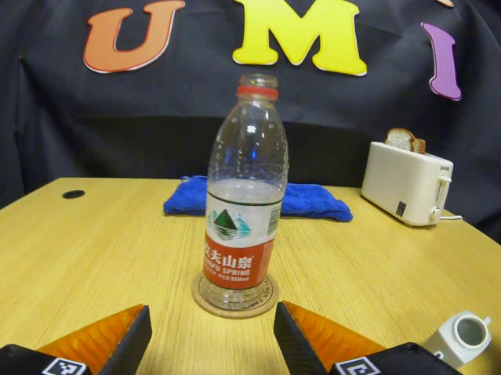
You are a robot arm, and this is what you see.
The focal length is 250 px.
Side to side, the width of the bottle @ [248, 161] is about 5.5 centimeters.
